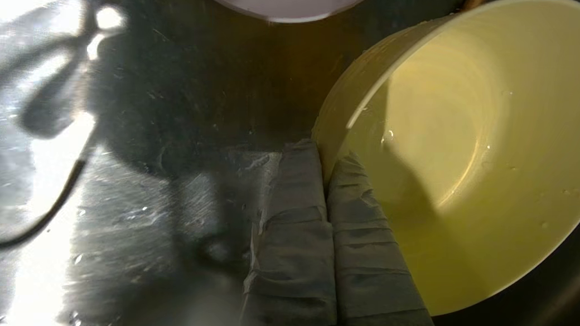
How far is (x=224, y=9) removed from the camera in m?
0.18

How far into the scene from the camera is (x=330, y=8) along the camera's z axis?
0.609ft

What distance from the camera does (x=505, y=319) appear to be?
0.29 m

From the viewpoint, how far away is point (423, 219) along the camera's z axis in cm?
19.8

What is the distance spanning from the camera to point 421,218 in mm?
198

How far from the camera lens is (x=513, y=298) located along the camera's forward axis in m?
0.29

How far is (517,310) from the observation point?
0.965ft
